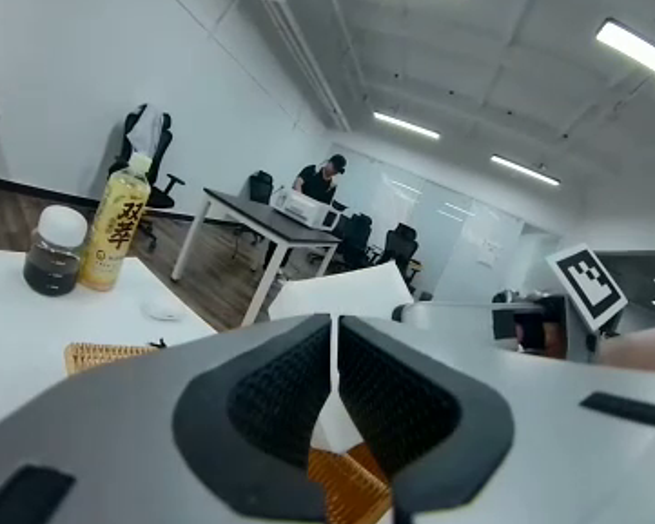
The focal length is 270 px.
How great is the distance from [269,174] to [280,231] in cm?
298.0

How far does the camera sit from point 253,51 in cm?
266.5

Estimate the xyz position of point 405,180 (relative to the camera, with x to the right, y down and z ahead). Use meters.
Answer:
(1.530, -1.548, 5.013)

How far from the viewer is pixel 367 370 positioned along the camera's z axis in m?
0.10

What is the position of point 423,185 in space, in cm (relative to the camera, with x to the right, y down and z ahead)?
(186.9, -141.6, 493.9)

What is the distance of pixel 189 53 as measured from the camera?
2040mm

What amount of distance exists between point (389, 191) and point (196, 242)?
364.2cm

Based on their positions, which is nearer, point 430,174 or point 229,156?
point 229,156

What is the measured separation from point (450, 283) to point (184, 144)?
4842 mm

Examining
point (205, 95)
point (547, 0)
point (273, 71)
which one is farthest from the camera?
point (273, 71)

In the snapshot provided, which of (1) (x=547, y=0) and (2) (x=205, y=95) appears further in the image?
(2) (x=205, y=95)

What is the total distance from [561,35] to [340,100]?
12.439 ft

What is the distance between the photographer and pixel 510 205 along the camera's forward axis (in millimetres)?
4564

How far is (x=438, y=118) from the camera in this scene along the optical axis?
4460mm

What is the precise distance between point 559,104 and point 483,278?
10.669 feet

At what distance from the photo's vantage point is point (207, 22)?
6.414 ft

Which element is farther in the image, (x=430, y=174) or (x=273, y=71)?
(x=430, y=174)

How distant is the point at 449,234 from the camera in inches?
192.74

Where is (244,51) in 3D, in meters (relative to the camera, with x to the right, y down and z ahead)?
(-1.058, -2.466, 2.568)

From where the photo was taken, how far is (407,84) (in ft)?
13.11

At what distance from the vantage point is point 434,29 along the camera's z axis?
8.101 feet

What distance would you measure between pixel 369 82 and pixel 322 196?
302.9 centimetres

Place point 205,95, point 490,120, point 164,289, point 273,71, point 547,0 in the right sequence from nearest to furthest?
point 164,289, point 547,0, point 205,95, point 273,71, point 490,120
